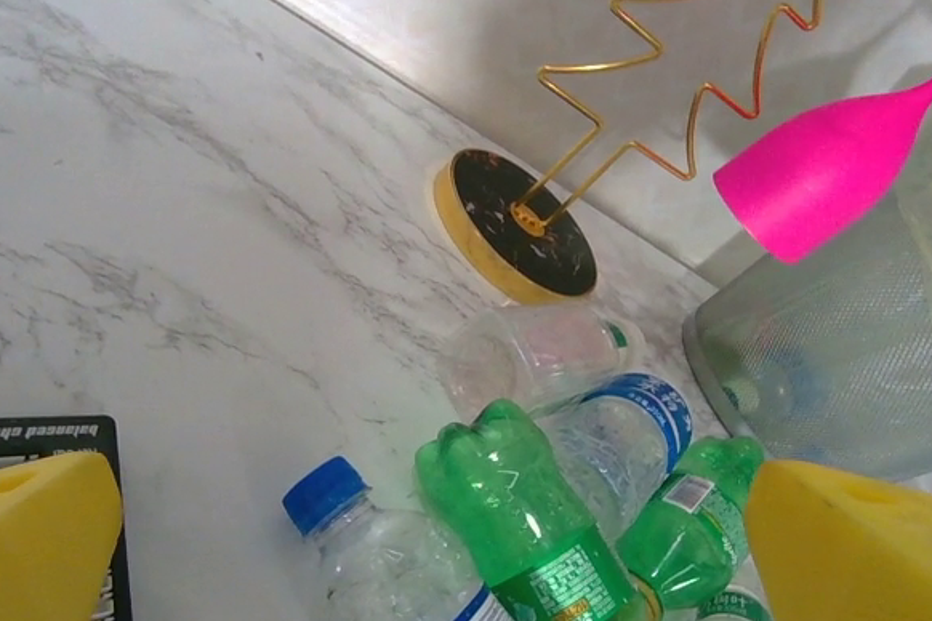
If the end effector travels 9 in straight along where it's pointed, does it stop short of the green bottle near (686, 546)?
no
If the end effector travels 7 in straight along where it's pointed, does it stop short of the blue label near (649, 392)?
yes
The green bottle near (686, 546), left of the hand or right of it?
I'm going with right.
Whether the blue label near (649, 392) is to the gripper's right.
yes
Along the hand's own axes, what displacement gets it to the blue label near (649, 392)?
Move the gripper 5.0 in right, 6.2 in down and 8.9 in forward.
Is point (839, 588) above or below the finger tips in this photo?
In the photo, point (839, 588) is below the finger tips.
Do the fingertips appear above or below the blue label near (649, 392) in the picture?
The fingertips appear below the blue label near (649, 392) in the picture.
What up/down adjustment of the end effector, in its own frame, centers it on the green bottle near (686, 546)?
Go 8.0 in down.
